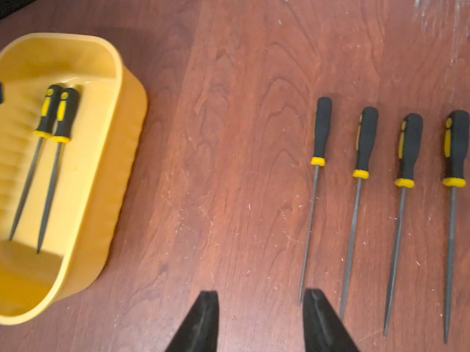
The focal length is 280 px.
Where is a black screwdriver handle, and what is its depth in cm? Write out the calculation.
Location: (457, 123)
Opposite edges: (453, 186), (459, 110)
Span in pixels = √((459 − 453)² + (186 − 110)²) = 76 px
True span ≈ 6.1 cm
Distance from the camera = focal length × true span / span in pixels = 280 × 6.1 / 76 = 22.5 cm
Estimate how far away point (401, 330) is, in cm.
22.3
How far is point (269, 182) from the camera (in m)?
0.268
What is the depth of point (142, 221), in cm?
28.1
